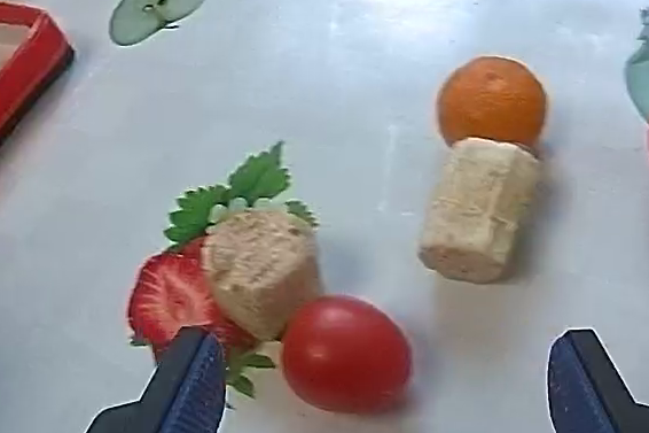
Looking at the red tomato at pixel (341, 346), how wide is it (centimeters)?
3.3 cm
Which is the far one, the orange at pixel (493, 98) or the red tomato at pixel (341, 346)?
The orange
